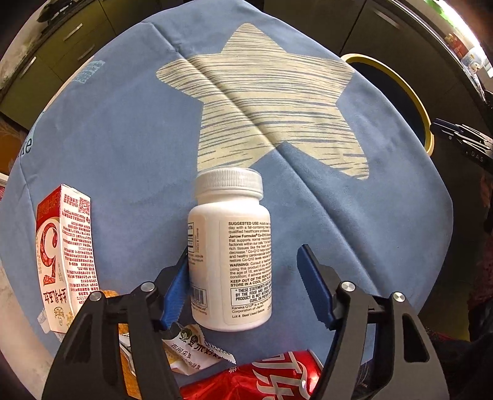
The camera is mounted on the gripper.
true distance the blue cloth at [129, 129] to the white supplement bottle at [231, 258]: 6in.
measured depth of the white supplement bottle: 3in.
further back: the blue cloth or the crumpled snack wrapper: The blue cloth.
